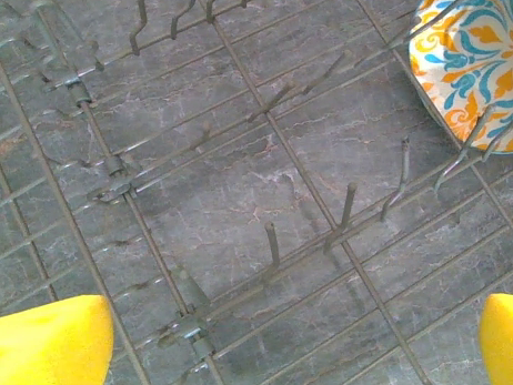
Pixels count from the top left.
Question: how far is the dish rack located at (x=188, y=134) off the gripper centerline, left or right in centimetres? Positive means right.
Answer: -8.3

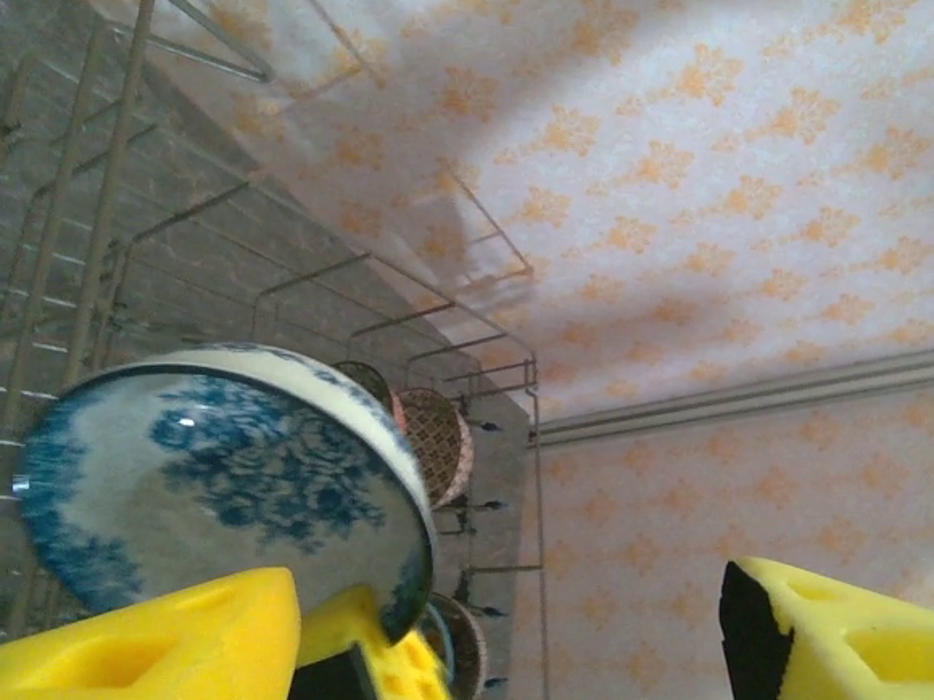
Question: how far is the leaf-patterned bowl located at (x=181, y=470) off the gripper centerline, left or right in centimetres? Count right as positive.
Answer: -11.2

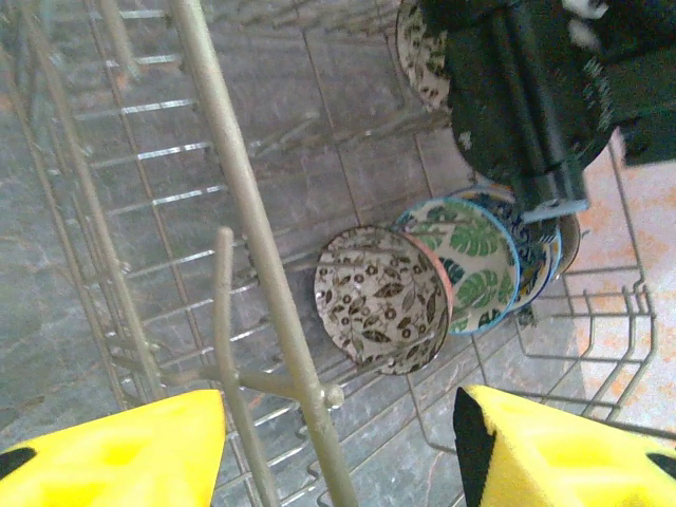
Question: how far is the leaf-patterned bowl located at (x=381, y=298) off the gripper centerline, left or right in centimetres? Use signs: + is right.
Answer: 3.8

